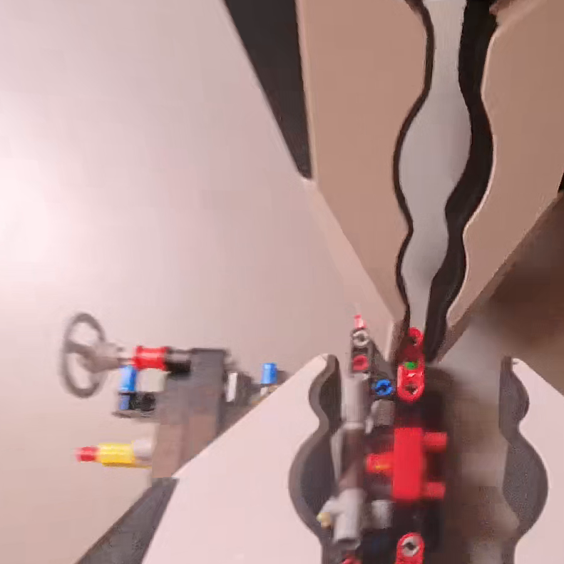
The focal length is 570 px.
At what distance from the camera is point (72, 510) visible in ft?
0.674

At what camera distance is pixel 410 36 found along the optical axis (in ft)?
0.409

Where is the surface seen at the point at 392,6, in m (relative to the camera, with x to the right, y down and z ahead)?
(0.023, -0.051, 0.123)

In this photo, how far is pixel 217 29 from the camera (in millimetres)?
262

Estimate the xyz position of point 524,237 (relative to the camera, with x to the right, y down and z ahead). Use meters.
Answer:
(0.063, -0.012, 0.145)

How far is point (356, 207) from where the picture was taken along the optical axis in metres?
0.142

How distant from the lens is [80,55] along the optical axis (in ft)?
0.872

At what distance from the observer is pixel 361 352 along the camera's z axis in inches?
7.28

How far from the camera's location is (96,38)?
0.877 feet

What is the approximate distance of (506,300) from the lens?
0.673ft

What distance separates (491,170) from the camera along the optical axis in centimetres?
13.6
